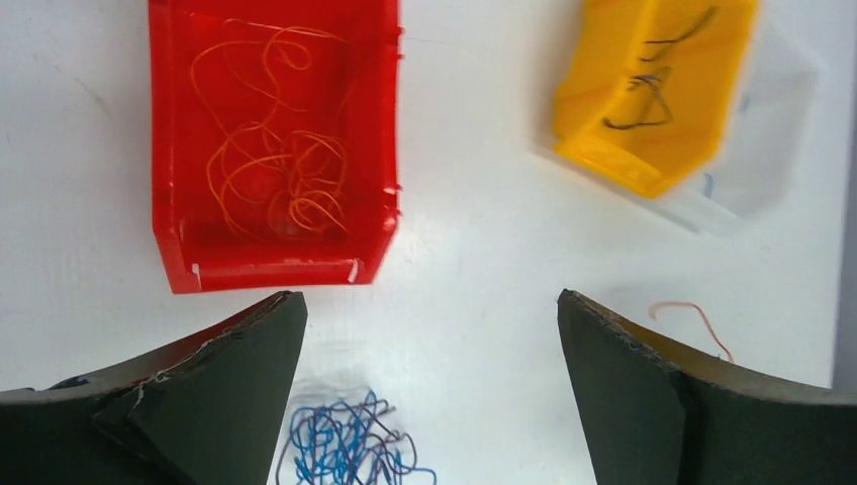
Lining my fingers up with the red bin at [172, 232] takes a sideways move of 5 inches to the left.
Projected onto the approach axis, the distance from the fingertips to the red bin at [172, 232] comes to 2 inches.
